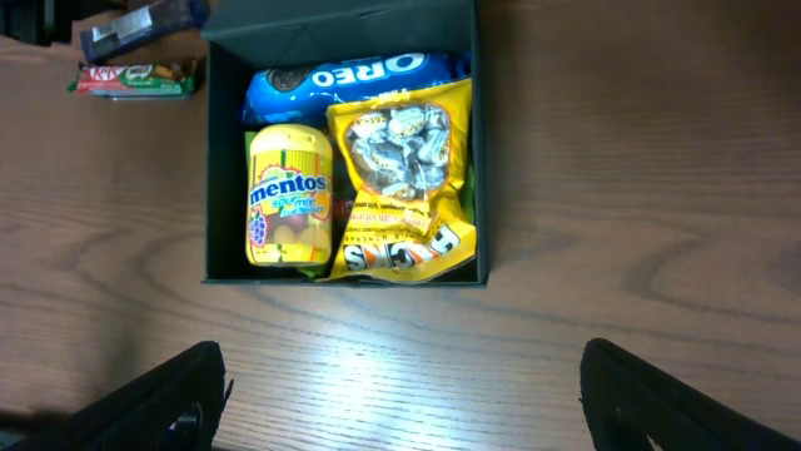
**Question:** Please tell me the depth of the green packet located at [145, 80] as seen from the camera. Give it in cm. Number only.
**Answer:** 37.7

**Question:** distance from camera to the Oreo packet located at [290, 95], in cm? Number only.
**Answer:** 31.7

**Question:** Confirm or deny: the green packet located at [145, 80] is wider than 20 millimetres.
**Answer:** yes

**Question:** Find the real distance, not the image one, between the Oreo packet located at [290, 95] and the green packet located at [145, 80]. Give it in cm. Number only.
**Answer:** 16.7

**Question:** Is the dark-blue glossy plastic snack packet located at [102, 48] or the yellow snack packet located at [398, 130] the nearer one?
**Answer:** yellow snack packet

